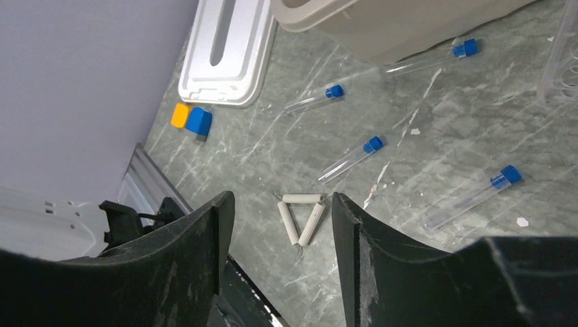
<question>Provide the 3D position vector of the test tube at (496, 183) in the camera's frame, axes x forward, y right, z down, in cm.</question>
<answer>[23.0, 15.9, 1.7]</answer>
